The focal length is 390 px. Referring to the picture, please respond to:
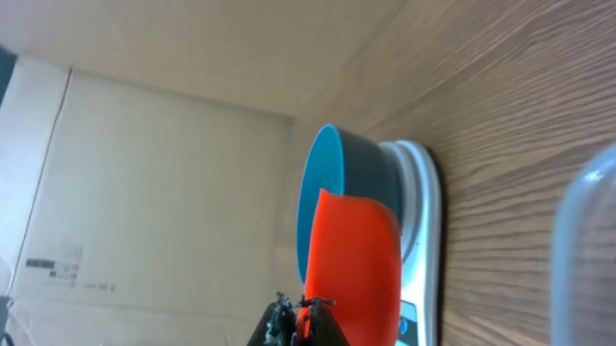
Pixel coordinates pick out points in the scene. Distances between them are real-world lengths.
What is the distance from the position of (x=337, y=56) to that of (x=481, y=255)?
0.517 m

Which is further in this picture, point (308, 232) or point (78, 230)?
point (78, 230)

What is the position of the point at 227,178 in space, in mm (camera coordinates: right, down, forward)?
(-234, 18, 1138)

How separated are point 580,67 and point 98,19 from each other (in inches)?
29.55

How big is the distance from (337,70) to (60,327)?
0.962 metres

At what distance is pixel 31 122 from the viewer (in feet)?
3.315

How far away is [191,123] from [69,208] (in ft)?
1.280

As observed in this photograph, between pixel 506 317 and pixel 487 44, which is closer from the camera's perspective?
pixel 506 317

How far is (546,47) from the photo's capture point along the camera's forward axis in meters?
0.267

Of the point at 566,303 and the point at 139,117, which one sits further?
the point at 139,117

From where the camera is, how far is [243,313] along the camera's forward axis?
1130 millimetres

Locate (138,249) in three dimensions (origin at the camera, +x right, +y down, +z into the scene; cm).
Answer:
(-46.6, 21.0, 106.1)

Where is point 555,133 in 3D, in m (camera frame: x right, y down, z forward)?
(0.159, -0.025, 0.248)

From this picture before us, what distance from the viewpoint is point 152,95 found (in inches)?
42.74

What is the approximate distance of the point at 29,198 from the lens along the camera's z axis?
0.999m

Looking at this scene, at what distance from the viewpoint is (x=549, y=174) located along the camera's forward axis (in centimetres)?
24.7

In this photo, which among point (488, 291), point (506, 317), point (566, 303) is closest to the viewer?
point (566, 303)

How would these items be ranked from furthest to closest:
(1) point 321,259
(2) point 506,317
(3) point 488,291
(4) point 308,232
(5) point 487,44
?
(4) point 308,232
(5) point 487,44
(3) point 488,291
(2) point 506,317
(1) point 321,259

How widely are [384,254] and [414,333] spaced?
0.249 metres

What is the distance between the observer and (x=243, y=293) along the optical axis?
3.720ft

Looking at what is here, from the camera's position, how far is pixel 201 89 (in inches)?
39.68

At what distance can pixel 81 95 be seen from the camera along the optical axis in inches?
41.01

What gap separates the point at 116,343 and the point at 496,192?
109.3 cm
